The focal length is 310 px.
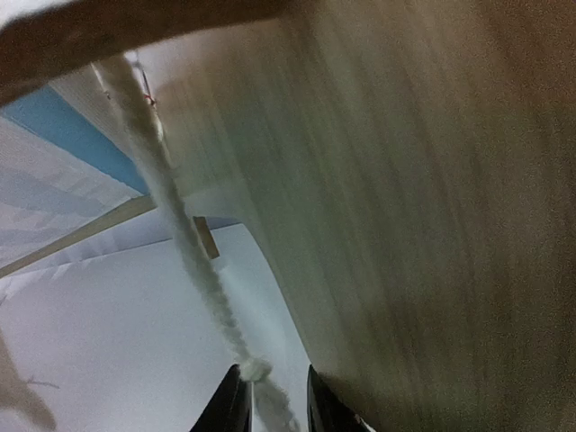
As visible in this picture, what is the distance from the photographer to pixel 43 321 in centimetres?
30.3

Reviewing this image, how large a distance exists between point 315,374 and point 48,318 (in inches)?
15.61

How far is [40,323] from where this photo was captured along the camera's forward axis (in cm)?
30.0

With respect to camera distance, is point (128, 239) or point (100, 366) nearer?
point (100, 366)

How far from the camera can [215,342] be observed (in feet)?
0.828

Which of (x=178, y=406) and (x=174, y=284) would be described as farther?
(x=174, y=284)

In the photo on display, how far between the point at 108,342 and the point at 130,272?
0.120 meters

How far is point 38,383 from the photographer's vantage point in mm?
219

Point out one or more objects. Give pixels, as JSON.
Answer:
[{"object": "striped mattress", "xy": [63, 144]}, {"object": "headboard", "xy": [405, 225]}, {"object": "white cord", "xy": [193, 261]}]

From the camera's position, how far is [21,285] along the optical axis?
38.6cm

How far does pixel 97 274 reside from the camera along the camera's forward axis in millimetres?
378

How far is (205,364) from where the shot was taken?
0.764 feet

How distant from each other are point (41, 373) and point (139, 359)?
131 millimetres

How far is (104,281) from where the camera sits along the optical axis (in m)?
0.360

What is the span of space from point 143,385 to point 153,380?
0.034 ft

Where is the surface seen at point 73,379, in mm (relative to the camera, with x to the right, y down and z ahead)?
(-202, 158, 225)

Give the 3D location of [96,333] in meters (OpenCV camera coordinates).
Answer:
(-0.201, 0.127, 0.279)

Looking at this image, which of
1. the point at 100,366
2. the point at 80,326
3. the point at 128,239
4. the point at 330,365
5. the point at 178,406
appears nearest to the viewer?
the point at 330,365
